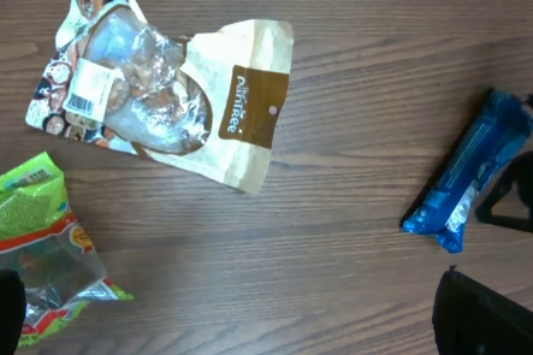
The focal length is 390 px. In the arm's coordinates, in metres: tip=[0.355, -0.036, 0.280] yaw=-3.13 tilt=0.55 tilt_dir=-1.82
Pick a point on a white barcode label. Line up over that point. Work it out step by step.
White barcode label: at (95, 76)
Spot straight below the gripper: (176, 210)
Offset right in the image: about -0.074 m
Offset up in the image: about 0.119 m
Image right, in the arm's axes = (cos(yaw), sin(yaw)) = (cos(-3.13), sin(-3.13)) = (-1.000, -0.012)
Image up, in the arm's axes = (-sin(yaw), cos(yaw)) = (0.012, -1.000)
Move = offset right * image right + offset up * image up = -0.074 * (-1.000, -0.012) + 0.119 * (0.012, -1.000) = (0.075, -0.118) m
Target = tip + move = (0.355, -0.036) + (0.075, -0.118) = (0.430, -0.154) m
Length of the move = sqrt(0.075^2 + (-0.118)^2) = 0.140 m
Lined up to begin with (within 0.02 m)? 0.140 >= 0.02, so no
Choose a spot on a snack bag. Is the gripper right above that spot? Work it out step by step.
Snack bag: at (148, 94)
Spot straight below the gripper: (176, 210)
Offset right in the image: about -0.028 m
Offset up in the image: about 0.106 m
Image right, in the arm's axes = (cos(yaw), sin(yaw)) = (cos(-3.13), sin(-3.13)) = (-1.000, -0.012)
Image up, in the arm's axes = (-sin(yaw), cos(yaw)) = (0.012, -1.000)
Move = offset right * image right + offset up * image up = -0.028 * (-1.000, -0.012) + 0.106 * (0.012, -1.000) = (0.029, -0.106) m
Target = tip + move = (0.355, -0.036) + (0.029, -0.106) = (0.384, -0.142) m
Length of the move = sqrt(0.029^2 + (-0.106)^2) = 0.110 m
Lined up (within 0.02 m)? 0.110 >= 0.02, so no
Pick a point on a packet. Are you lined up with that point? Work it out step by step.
Packet: at (504, 124)
Spot straight below the gripper: (176, 210)
Offset right in the image: about 0.342 m
Offset up in the image: about 0.091 m
Image right, in the arm's axes = (cos(yaw), sin(yaw)) = (cos(-3.13), sin(-3.13)) = (-1.000, -0.012)
Image up, in the arm's axes = (-sin(yaw), cos(yaw)) = (0.012, -1.000)
Move = offset right * image right + offset up * image up = 0.342 * (-1.000, -0.012) + 0.091 * (0.012, -1.000) = (-0.341, -0.095) m
Target = tip + move = (0.355, -0.036) + (-0.341, -0.095) = (0.014, -0.131) m
Length of the move = sqrt((-0.341)^2 + (-0.095)^2) = 0.354 m
Lined up (within 0.02 m)? 0.354 >= 0.02, so no
